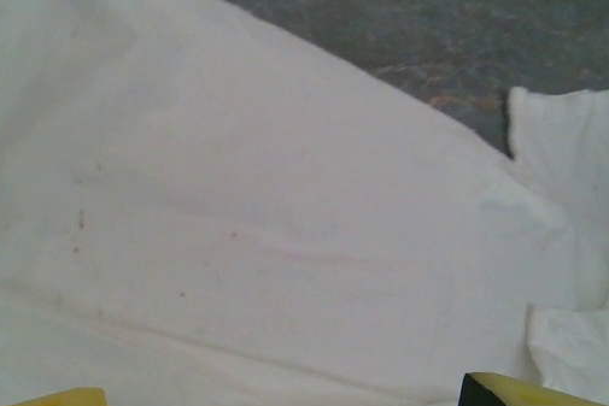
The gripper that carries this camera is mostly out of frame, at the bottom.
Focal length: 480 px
How far do I shift left or right to line up with the cloth at <163, 206>?
[A] left by 6.6 cm
[B] right by 6.6 cm
=> A
Along the line the hand is pointing, how far ahead of the fingertips does the cloth at <163, 206> lie?
[A] 16.8 cm
[B] 28.6 cm
=> A
